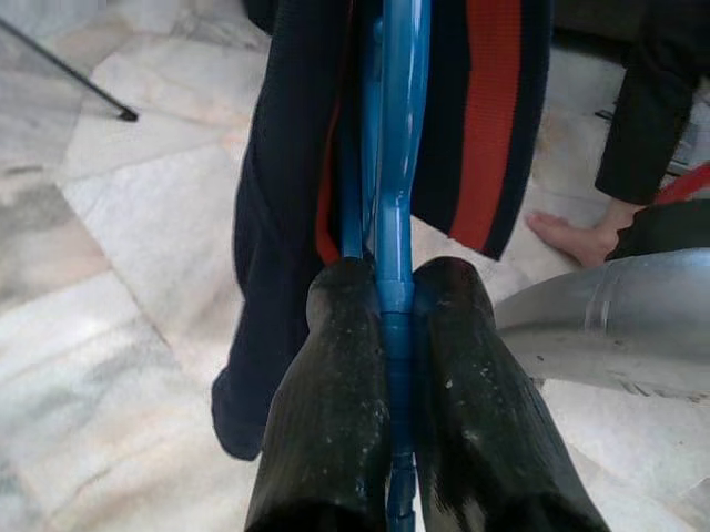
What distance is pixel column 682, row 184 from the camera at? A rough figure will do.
I'd say 905 millimetres.
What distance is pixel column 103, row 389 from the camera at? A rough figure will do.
I'd say 727 millimetres.
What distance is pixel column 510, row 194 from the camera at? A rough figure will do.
I'd say 120 millimetres.
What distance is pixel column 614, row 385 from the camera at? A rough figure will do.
I'd say 317 millimetres.
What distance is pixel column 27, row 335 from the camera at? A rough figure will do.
I'd say 750 millimetres.
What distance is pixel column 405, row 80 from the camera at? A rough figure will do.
I'd say 85 millimetres.
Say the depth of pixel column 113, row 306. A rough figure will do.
About 789 millimetres from the camera.
